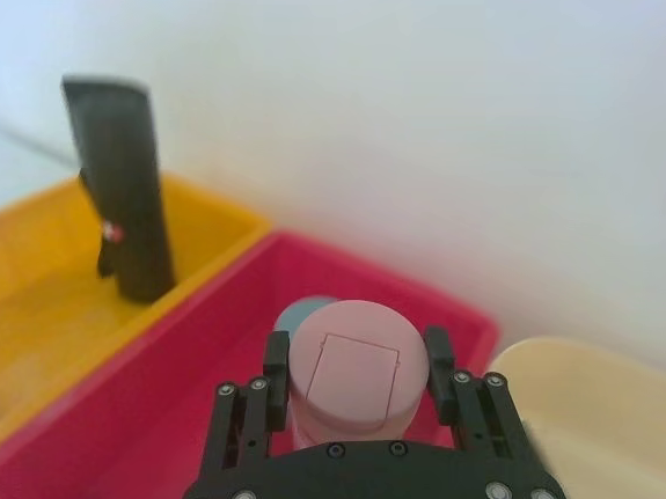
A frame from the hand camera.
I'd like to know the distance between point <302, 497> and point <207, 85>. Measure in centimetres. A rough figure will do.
34 cm
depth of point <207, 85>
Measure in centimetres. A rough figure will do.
37 cm
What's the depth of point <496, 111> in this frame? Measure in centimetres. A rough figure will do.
27 cm
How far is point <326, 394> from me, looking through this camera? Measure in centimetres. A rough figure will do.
15 cm
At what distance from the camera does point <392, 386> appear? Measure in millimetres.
148 mm
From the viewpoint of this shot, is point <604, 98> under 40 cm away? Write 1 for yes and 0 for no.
1
